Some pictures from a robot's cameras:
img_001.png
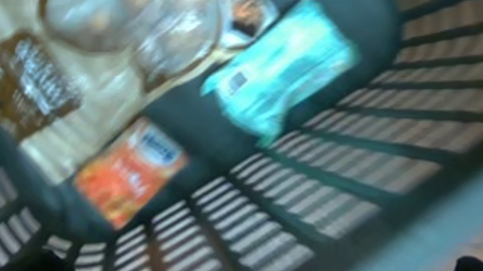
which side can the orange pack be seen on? left
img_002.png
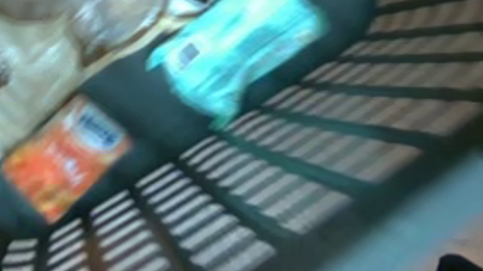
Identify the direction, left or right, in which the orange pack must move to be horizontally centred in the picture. right
